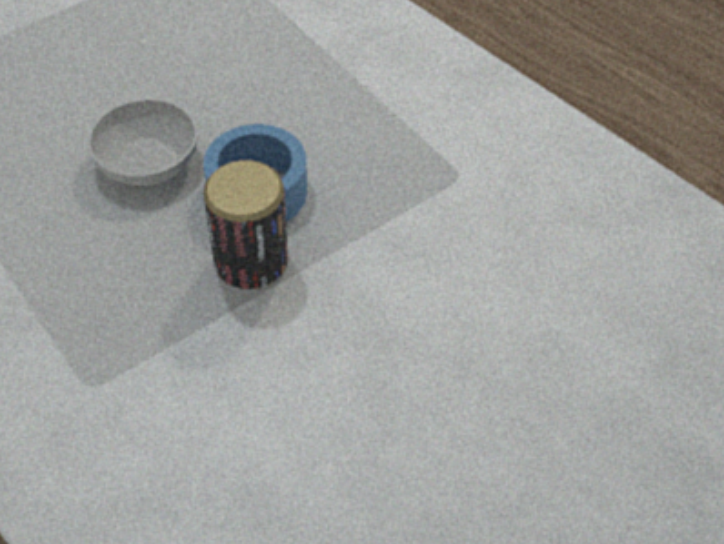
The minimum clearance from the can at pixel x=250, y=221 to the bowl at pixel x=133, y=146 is 8.7 centimetres.
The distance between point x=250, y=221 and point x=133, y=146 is 25.9 centimetres.
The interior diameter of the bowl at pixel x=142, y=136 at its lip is 10.9 centimetres.
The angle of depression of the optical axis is 52 degrees.
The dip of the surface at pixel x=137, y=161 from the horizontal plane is 0 degrees.
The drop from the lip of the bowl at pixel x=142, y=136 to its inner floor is 3.5 centimetres.
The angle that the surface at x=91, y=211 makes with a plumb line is 90 degrees.
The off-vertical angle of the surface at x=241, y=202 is 90 degrees.
